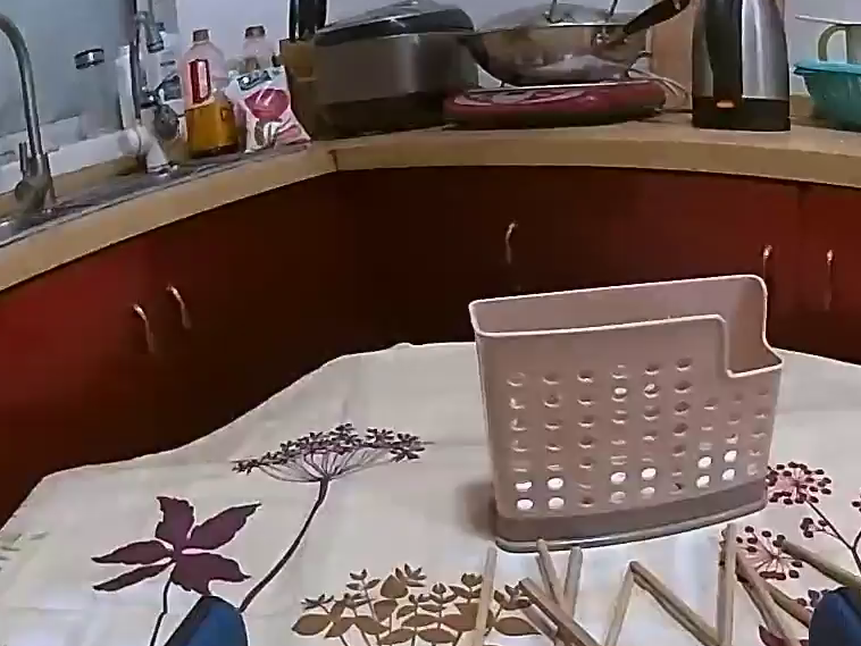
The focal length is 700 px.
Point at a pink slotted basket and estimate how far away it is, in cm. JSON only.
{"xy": [628, 401], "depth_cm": 38.7}
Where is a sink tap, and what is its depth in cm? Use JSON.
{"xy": [35, 191], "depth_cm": 94.7}
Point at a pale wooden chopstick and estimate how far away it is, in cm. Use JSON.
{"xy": [483, 611], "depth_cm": 37.8}
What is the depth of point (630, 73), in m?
1.13
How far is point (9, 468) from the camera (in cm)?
64.9
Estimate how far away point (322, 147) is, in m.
1.05
